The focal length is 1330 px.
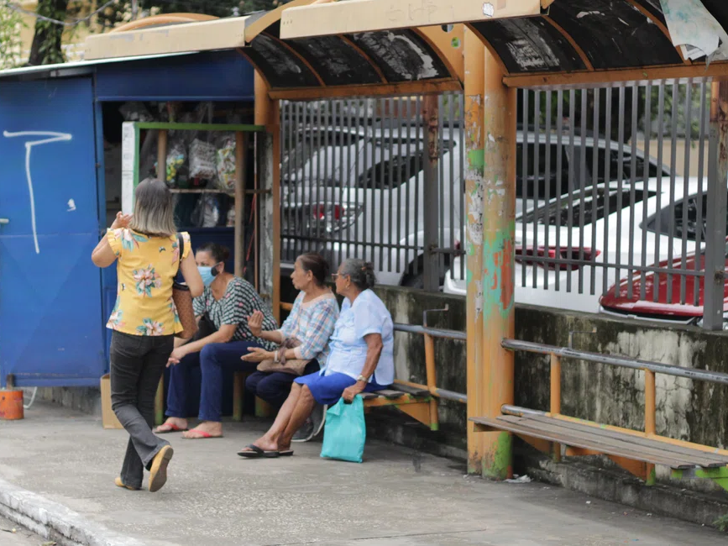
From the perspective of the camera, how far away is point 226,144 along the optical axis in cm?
1004

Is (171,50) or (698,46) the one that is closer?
(698,46)

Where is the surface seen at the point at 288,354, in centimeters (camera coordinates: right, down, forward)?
(-50, 54, 887)

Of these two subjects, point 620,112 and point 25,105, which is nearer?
point 620,112

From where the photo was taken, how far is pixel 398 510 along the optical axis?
701 centimetres

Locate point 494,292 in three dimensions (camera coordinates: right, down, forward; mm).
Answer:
(750, 114, 7695)

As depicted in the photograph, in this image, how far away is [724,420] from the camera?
6664mm

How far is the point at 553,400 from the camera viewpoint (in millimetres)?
7421

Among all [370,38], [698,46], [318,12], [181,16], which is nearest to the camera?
[698,46]

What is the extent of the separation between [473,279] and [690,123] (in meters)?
1.55

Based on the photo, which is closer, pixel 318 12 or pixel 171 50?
pixel 318 12

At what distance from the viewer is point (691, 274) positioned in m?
7.10

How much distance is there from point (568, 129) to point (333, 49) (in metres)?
1.97

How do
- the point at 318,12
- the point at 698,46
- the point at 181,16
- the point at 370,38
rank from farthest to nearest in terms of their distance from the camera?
1. the point at 181,16
2. the point at 370,38
3. the point at 318,12
4. the point at 698,46

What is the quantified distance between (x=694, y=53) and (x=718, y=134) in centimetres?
85

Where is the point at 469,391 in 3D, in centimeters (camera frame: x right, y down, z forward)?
(62, 70, 783)

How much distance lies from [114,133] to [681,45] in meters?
5.20

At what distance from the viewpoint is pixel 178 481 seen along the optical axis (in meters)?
7.63

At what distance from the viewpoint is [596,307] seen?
7771 mm

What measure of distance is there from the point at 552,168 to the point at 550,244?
1.49 ft

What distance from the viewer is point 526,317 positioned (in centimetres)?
800

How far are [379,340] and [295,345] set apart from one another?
799 mm

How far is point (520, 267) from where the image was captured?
8306mm
